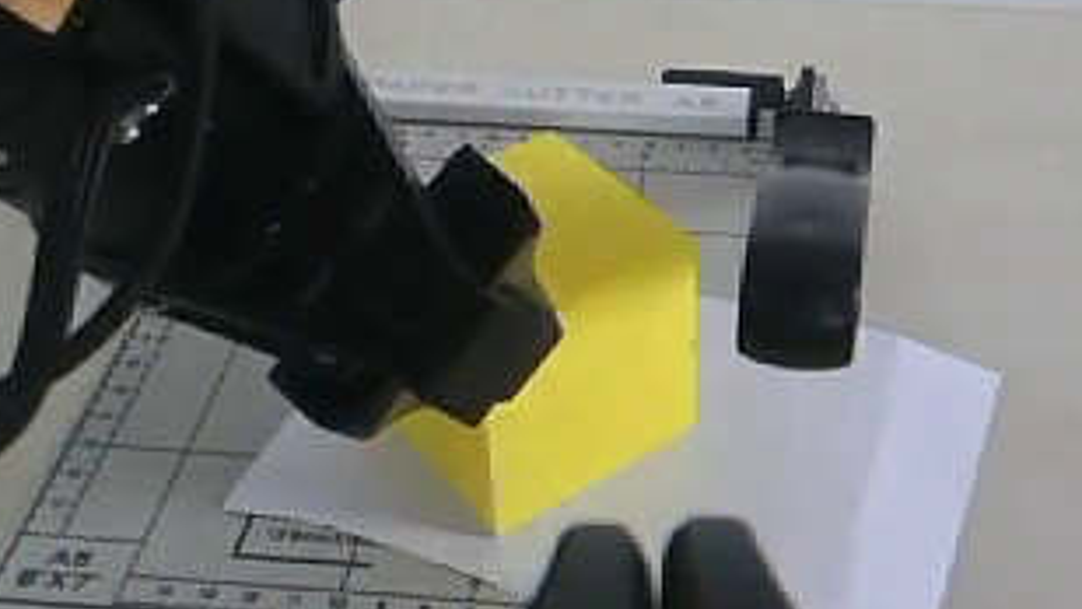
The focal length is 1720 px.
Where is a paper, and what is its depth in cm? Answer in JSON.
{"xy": [849, 467], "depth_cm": 43.8}
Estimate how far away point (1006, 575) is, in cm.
45.2
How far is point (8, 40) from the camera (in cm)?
25.2
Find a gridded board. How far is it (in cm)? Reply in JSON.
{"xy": [131, 596], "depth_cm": 40.3}
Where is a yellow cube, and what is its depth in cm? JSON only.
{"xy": [614, 393], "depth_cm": 41.8}
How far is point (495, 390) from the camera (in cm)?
33.9
